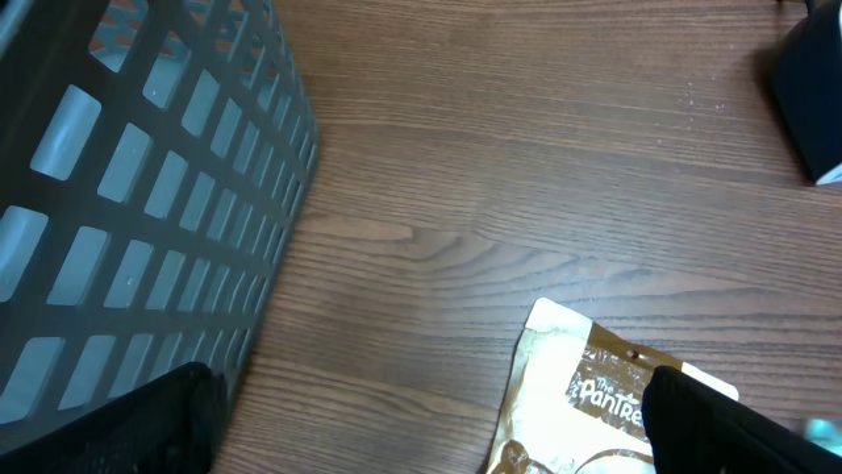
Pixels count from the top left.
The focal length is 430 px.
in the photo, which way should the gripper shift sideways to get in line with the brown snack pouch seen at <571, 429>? right
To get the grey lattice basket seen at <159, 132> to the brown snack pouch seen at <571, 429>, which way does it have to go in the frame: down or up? down
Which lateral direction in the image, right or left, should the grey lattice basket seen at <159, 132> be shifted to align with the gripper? right
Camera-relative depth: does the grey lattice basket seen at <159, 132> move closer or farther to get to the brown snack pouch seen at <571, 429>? farther
